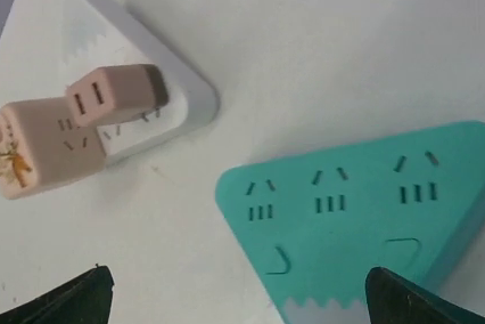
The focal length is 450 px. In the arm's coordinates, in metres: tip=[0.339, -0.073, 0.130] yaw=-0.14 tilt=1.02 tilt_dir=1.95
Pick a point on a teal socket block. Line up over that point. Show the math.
Teal socket block: pixel (399, 203)
Going straight down, the gripper lands at: (339, 258)
Gap right in the image ≈ 0.025 m
Gap up in the image ≈ 0.026 m
Image right, in the arm's axes = (cos(yaw), sin(yaw)) = (cos(-0.14), sin(-0.14)) = (0.990, -0.140)
Image up, in the arm's axes = (-sin(yaw), cos(yaw)) = (0.140, 0.990)
Move = gap right × image right + gap up × image up = 0.025 × (0.990, -0.140) + 0.026 × (0.140, 0.990) = (0.028, 0.022) m
Goal = tip + move = (0.339, -0.073) + (0.028, 0.022) = (0.367, -0.051) m
Length of the move = √(0.028² + 0.022²) = 0.036 m
Lined up before moving (within 0.02 m)? 0.036 ≥ 0.02, so no
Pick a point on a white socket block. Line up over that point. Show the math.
White socket block: pixel (100, 34)
Going straight down, the gripper lands at: (339, 258)
Gap right in the image ≈ -0.169 m
Gap up in the image ≈ 0.138 m
Image right, in the arm's axes = (cos(yaw), sin(yaw)) = (cos(-0.14), sin(-0.14)) = (0.990, -0.140)
Image up, in the arm's axes = (-sin(yaw), cos(yaw)) = (0.140, 0.990)
Move = gap right × image right + gap up × image up = -0.169 × (0.990, -0.140) + 0.138 × (0.140, 0.990) = (-0.148, 0.160) m
Goal = tip + move = (0.339, -0.073) + (-0.148, 0.160) = (0.191, 0.087) m
Length of the move = √((-0.148)² + 0.160²) = 0.218 m
Lined up before moving (within 0.02 m)? 0.218 ≥ 0.02, so no
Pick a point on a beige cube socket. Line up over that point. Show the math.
Beige cube socket: pixel (37, 150)
Going straight down, the gripper lands at: (339, 258)
Gap right in the image ≈ -0.187 m
Gap up in the image ≈ 0.059 m
Image right, in the arm's axes = (cos(yaw), sin(yaw)) = (cos(-0.14), sin(-0.14)) = (0.990, -0.140)
Image up, in the arm's axes = (-sin(yaw), cos(yaw)) = (0.140, 0.990)
Move = gap right × image right + gap up × image up = -0.187 × (0.990, -0.140) + 0.059 × (0.140, 0.990) = (-0.177, 0.085) m
Goal = tip + move = (0.339, -0.073) + (-0.177, 0.085) = (0.162, 0.012) m
Length of the move = √((-0.177)² + 0.085²) = 0.196 m
Lined up before moving (within 0.02 m)? 0.196 ≥ 0.02, so no
